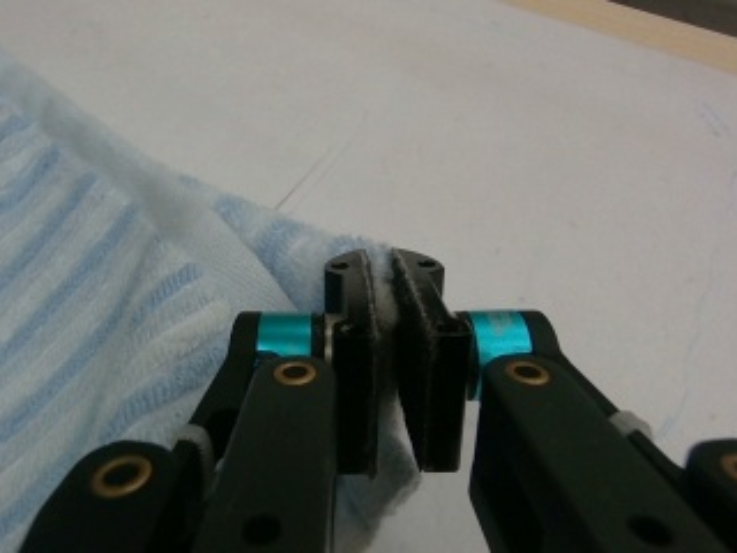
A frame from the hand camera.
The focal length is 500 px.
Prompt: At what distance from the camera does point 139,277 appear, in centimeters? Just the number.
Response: 11.6

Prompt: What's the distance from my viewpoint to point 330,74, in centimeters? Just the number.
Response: 21.4

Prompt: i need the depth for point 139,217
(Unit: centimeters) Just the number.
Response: 13.4

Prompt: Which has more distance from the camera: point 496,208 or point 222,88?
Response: point 222,88

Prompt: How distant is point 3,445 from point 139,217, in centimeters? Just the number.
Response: 6.9

